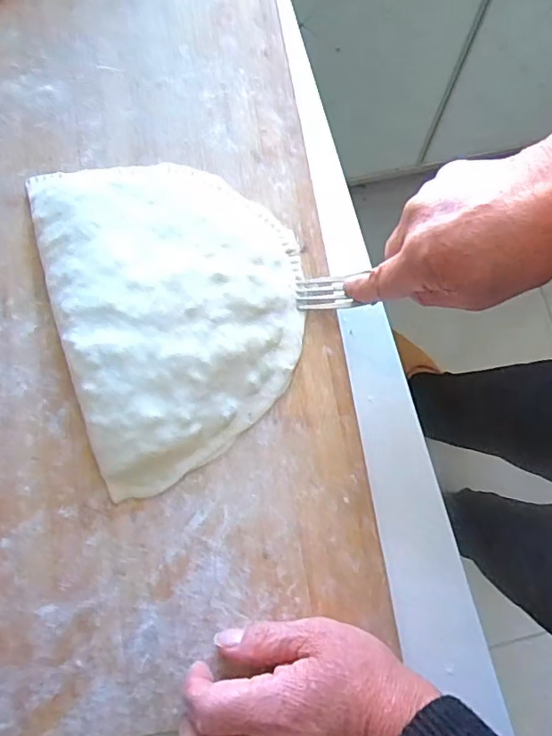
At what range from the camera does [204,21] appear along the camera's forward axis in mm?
426

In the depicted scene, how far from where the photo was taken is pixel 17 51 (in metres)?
0.417

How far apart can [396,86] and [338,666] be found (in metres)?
0.921

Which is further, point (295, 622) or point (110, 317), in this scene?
point (110, 317)

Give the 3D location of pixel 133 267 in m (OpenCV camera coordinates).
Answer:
(-0.093, -0.065, 0.353)

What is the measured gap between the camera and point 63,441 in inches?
13.81

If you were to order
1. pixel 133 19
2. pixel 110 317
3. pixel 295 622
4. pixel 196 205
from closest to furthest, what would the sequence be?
pixel 295 622 → pixel 110 317 → pixel 196 205 → pixel 133 19

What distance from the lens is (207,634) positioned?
324mm

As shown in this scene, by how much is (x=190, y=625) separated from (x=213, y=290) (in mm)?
207

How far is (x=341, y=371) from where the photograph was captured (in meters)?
0.358

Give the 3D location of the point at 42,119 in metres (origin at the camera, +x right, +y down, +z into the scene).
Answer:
(-0.175, -0.186, 0.406)

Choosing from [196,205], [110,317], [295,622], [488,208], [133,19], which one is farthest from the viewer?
[133,19]

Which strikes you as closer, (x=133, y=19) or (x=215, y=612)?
(x=215, y=612)

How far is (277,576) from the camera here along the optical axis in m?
0.330

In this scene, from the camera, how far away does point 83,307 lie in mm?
343

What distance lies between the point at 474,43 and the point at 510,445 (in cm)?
64.0

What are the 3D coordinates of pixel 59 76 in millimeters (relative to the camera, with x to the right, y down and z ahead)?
(-166, -223, 414)

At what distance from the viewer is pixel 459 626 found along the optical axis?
34.2 cm

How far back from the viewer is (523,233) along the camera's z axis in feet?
0.854

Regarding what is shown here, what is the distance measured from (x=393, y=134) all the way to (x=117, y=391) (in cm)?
89.6

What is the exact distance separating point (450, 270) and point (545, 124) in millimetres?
979

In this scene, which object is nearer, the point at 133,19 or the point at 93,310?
the point at 93,310

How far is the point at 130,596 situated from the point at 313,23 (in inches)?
30.74
